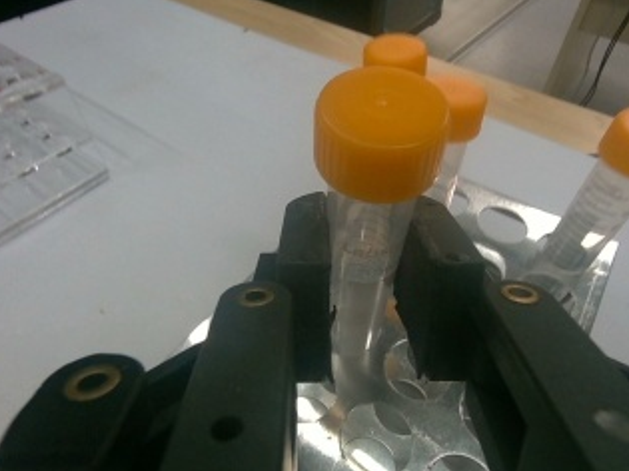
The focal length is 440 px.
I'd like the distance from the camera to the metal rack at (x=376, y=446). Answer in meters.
0.109m.
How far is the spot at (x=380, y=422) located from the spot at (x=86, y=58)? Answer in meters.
0.419m.
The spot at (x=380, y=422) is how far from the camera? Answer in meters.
0.113m.
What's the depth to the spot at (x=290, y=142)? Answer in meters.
0.315m.
